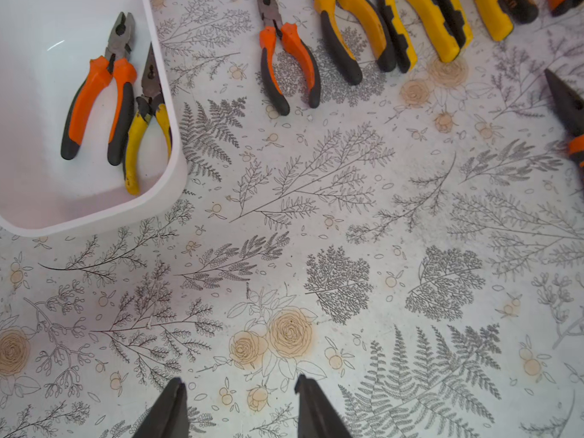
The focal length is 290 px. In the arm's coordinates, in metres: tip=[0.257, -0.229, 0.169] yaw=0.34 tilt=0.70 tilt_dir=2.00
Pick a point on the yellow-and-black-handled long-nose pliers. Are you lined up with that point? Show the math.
Yellow-and-black-handled long-nose pliers: at (150, 102)
Going straight down, the gripper lands at: (263, 333)
Error right in the image ~ -0.109 m
Error up in the image ~ 0.203 m
Image right, in the arm's axes = (cos(yaw), sin(yaw)) = (cos(0.34), sin(0.34)) = (0.943, 0.333)
Image up, in the arm's axes = (-sin(yaw), cos(yaw)) = (-0.333, 0.943)
Move = error right * image right + error up * image up = -0.109 * (0.943, 0.333) + 0.203 * (-0.333, 0.943) = (-0.170, 0.155) m
New position = tip + move = (0.257, -0.229) + (-0.170, 0.155) = (0.087, -0.074) m
Length of the move = sqrt((-0.170)**2 + 0.155**2) = 0.230 m
Lined up (within 0.02 m)? 0.230 >= 0.02, so no
